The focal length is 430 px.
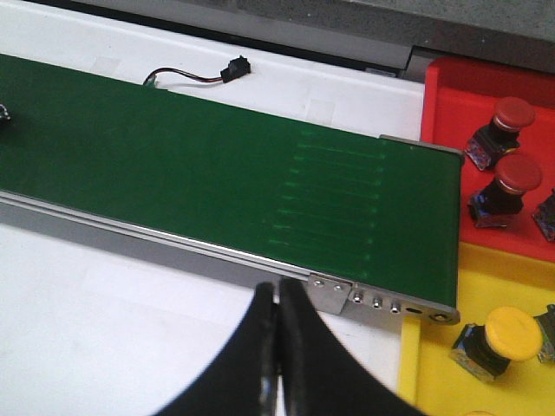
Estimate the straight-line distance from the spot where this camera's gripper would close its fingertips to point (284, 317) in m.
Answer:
0.03

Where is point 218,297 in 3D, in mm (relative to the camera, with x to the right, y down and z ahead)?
(-50, 90, 384)

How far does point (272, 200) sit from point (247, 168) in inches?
1.56

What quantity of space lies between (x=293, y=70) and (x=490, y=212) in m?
0.29

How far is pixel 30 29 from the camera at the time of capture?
0.58 meters

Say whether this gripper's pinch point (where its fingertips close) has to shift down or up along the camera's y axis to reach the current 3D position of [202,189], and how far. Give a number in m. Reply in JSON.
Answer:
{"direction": "up", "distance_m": 0.039}

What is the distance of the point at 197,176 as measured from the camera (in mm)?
370

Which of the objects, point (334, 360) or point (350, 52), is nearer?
point (334, 360)

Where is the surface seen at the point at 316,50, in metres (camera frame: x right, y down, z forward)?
(0.055, -0.194, 0.565)

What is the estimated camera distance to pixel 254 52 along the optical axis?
57.1cm

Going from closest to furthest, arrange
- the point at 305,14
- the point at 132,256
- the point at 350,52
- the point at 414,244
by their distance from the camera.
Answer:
1. the point at 414,244
2. the point at 132,256
3. the point at 305,14
4. the point at 350,52

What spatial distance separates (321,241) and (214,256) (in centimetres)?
8.6

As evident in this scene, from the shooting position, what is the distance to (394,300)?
31.9 centimetres

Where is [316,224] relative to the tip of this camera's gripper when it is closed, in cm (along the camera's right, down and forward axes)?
(3.2, -1.1, 23.2)

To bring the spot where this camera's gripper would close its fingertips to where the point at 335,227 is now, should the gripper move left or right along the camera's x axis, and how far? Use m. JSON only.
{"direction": "right", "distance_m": 0.046}

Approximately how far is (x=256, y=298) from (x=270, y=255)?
232mm

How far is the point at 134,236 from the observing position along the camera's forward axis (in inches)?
13.86

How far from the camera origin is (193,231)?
1.116ft

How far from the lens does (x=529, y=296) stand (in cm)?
39.0

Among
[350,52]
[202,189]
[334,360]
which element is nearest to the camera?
[334,360]

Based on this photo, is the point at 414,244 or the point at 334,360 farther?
the point at 414,244

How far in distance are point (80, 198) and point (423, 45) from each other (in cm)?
40.1

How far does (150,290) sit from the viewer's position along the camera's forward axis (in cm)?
38.6

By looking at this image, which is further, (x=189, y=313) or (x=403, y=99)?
(x=403, y=99)

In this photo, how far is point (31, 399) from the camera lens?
336 millimetres

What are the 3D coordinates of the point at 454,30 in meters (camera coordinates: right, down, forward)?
(0.196, -0.182, 0.469)

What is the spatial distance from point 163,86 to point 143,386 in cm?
34.5
